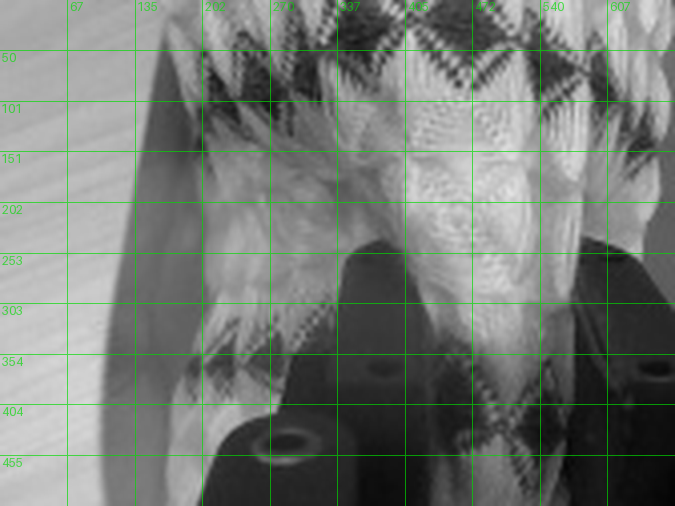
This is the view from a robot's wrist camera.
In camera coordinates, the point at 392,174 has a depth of 3.5 in.
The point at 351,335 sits 3.3 in from the camera.
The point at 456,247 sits 3.4 in from the camera.
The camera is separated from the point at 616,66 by 3.8 in.
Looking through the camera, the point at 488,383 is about 3.4 in away.
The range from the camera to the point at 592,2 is 3.7 in.
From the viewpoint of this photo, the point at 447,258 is 3.4 in away.
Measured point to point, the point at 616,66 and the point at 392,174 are 1.2 in apart.
